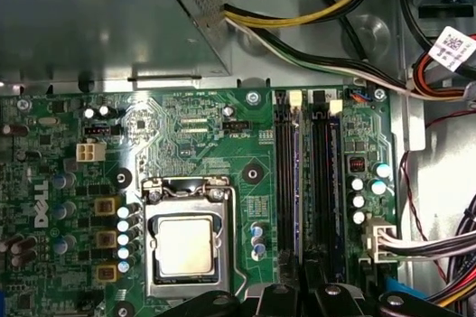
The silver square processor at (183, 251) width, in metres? Maybe 0.031 m.
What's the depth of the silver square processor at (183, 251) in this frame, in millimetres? Maybe 196 mm.
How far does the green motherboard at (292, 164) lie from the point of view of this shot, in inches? It's roughly 7.6 in from the lens.
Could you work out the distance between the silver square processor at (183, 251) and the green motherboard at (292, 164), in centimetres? roughly 7.6 cm
